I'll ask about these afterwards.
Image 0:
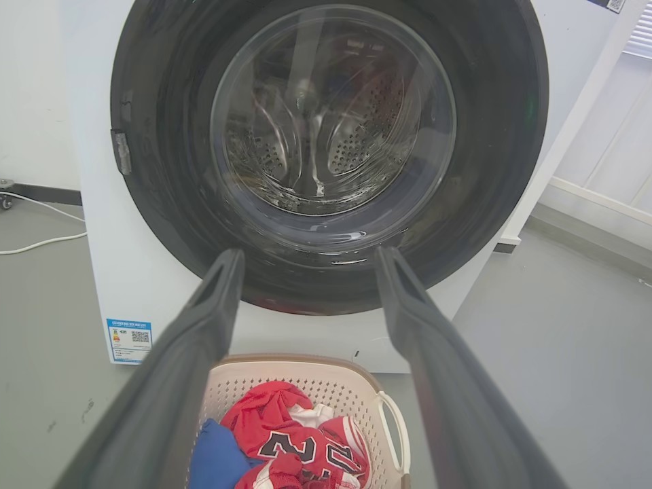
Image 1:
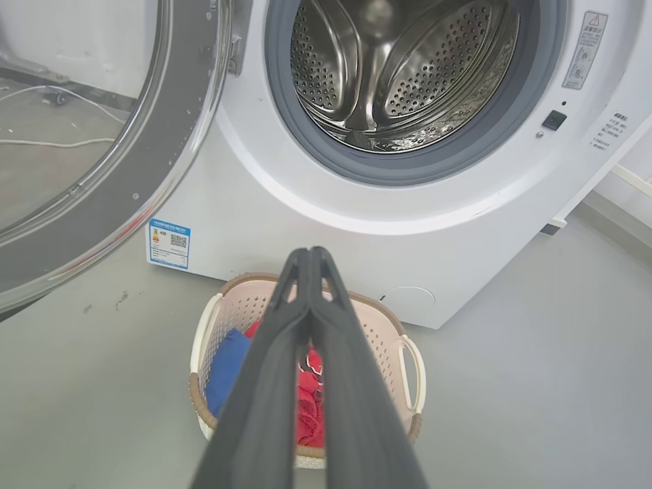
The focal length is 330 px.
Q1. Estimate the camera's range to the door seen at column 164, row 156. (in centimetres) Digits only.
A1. 29.0

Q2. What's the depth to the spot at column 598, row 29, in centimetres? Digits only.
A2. 34.7

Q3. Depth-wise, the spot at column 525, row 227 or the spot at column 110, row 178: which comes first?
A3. spot at column 110, row 178

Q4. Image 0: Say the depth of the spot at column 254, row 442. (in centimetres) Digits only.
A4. 48.1

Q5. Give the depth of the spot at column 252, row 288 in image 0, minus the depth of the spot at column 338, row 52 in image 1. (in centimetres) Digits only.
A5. -23.1

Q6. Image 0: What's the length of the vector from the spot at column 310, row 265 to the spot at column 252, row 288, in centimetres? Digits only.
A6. 8.9

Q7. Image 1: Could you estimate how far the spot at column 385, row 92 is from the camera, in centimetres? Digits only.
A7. 78.3

